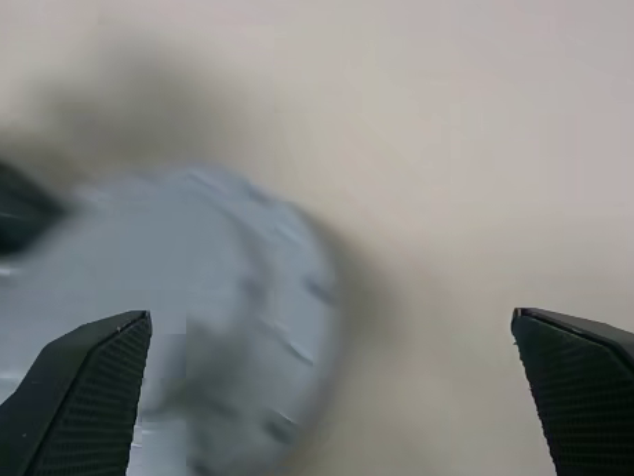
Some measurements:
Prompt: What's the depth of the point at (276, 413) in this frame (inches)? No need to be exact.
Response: Around 5 inches.

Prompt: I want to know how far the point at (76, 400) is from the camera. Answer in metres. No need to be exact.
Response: Roughly 0.06 metres from the viewpoint.

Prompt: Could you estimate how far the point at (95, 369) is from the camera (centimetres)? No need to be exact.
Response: Roughly 7 centimetres.

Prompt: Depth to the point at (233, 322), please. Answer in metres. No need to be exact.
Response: Close to 0.13 metres.

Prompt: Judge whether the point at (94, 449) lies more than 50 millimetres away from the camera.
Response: Yep.

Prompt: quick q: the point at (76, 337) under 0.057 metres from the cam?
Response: Nope.

